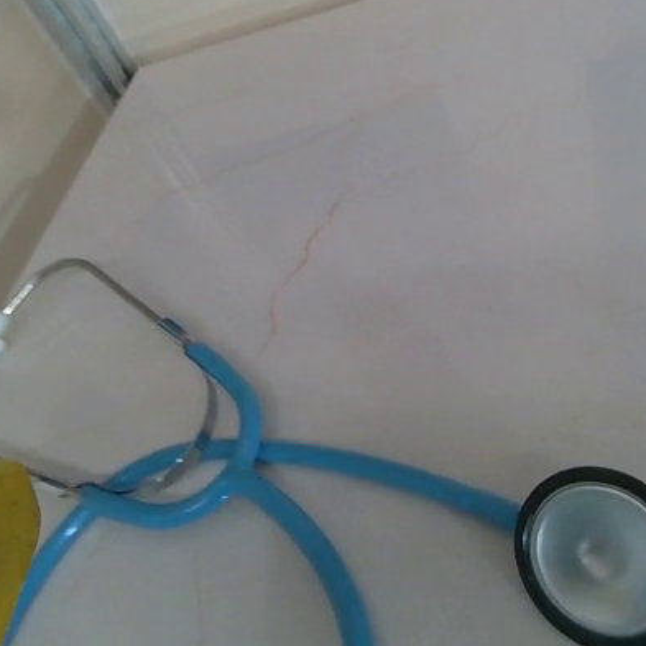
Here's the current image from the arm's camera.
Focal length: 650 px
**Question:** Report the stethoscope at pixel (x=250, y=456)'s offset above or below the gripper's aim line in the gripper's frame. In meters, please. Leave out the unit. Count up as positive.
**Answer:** -0.093

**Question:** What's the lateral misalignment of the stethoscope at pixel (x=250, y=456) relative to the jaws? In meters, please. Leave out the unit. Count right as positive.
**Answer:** -0.037

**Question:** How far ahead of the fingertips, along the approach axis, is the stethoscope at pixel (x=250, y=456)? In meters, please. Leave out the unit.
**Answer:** 0.107

